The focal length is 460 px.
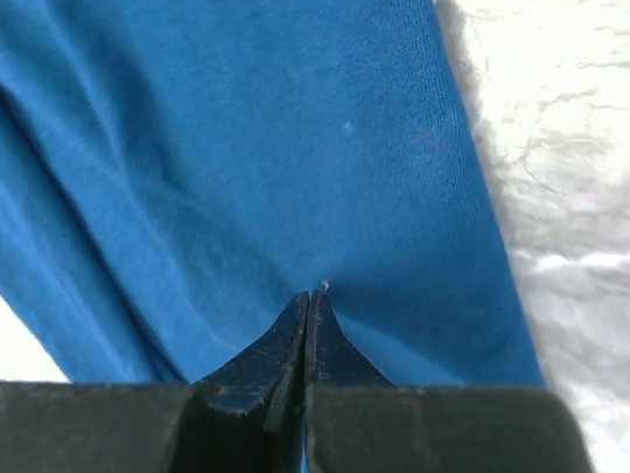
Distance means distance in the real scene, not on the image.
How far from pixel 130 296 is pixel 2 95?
0.304 feet

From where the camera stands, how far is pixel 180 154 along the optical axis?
0.154 metres

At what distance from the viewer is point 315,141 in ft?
0.425

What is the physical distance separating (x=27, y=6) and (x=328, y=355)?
5.72 inches

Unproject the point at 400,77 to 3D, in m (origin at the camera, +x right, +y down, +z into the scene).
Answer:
(0.020, -0.038, 0.109)

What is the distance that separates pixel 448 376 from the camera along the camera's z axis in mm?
148

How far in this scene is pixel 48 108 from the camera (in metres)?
0.166

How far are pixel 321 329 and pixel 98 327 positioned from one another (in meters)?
0.147

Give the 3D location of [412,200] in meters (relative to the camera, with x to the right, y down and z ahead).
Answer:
(0.026, -0.010, 0.123)

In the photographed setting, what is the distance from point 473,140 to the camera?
11.1cm

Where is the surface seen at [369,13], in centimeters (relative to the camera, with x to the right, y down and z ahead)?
(1.2, -5.1, 10.4)

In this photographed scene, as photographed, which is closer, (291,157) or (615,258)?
(615,258)

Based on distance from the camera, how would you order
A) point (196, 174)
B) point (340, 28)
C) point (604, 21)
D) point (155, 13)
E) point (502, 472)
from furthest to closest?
point (196, 174), point (155, 13), point (340, 28), point (604, 21), point (502, 472)

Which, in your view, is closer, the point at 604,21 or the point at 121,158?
the point at 604,21

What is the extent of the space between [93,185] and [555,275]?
16.5 centimetres

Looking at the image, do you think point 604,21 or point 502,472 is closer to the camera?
point 502,472

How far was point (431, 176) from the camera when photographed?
118 millimetres

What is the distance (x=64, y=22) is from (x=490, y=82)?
12.5 cm

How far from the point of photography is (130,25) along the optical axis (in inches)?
5.37

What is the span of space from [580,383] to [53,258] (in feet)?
0.683

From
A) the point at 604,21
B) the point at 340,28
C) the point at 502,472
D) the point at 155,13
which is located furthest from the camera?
the point at 155,13

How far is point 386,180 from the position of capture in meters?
0.124

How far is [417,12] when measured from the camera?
10.0 centimetres
